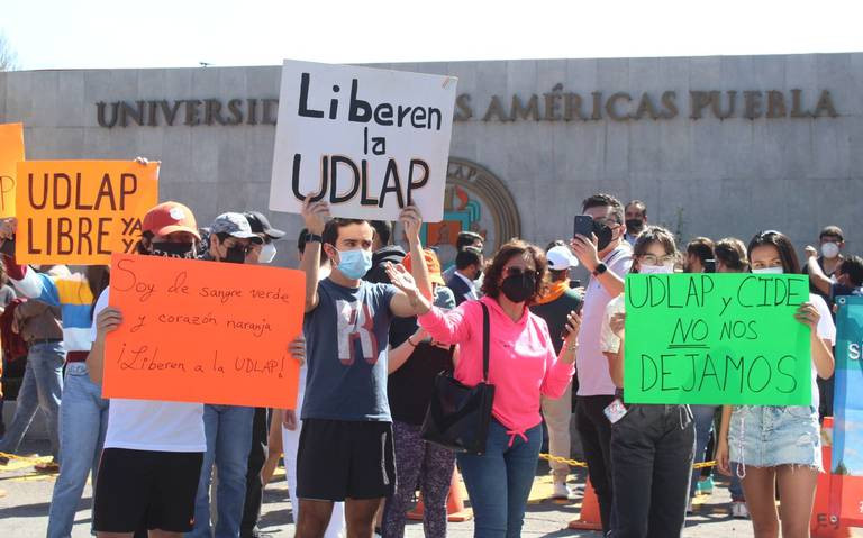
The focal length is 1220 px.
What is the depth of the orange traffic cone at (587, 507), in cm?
881.2
